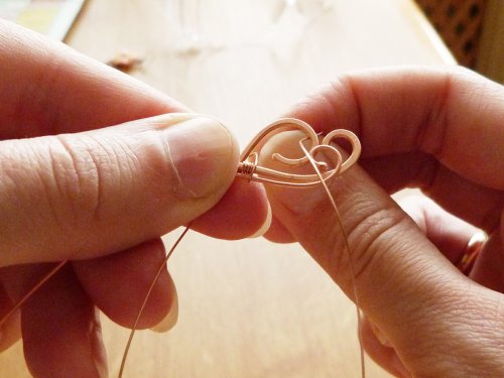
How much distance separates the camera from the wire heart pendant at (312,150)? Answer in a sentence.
The distance from the camera to the wire heart pendant at (312,150) is 14.0 centimeters.

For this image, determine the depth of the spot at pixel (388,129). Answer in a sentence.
The depth of the spot at pixel (388,129) is 16.3 centimeters.

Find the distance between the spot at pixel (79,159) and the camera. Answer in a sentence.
The picture puts the spot at pixel (79,159) at a depth of 12.6 centimeters.

